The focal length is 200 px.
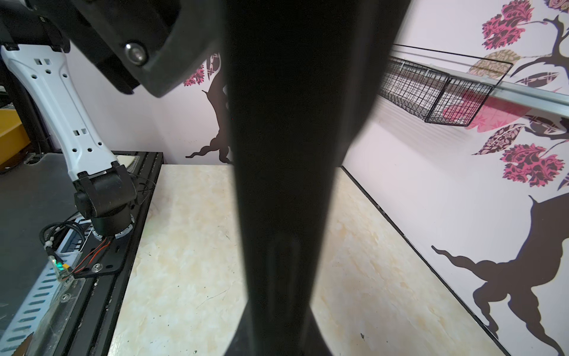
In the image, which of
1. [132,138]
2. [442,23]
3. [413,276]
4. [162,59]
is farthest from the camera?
[132,138]

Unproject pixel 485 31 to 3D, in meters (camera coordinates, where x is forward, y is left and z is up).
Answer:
(0.467, -0.492, 0.302)

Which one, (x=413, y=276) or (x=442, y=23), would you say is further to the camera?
(x=442, y=23)

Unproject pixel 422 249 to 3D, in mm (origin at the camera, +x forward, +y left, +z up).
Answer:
(596, -439, -225)

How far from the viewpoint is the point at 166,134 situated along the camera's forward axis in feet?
2.21

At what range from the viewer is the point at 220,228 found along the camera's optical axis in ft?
1.63

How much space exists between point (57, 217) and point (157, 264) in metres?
0.25

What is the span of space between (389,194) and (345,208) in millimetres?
178

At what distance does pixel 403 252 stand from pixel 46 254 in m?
0.81

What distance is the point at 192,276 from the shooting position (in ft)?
1.29

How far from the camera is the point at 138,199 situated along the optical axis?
504 millimetres

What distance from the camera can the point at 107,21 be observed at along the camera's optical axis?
0.233ft

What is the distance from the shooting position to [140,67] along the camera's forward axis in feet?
0.26

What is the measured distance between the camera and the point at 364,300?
0.43 metres

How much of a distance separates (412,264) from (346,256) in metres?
0.19

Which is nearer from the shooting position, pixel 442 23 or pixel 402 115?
pixel 442 23

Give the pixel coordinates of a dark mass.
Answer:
[292, 123]

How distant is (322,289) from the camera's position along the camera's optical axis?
0.43m
